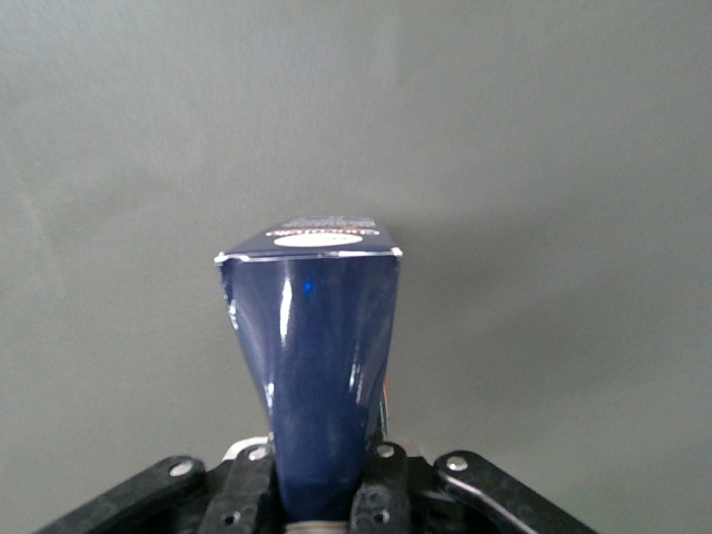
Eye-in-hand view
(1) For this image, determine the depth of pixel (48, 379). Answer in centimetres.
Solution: 29.7 centimetres
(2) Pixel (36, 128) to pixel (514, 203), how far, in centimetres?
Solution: 29.6 centimetres
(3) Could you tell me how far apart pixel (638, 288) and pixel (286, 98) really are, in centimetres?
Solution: 25.2 centimetres
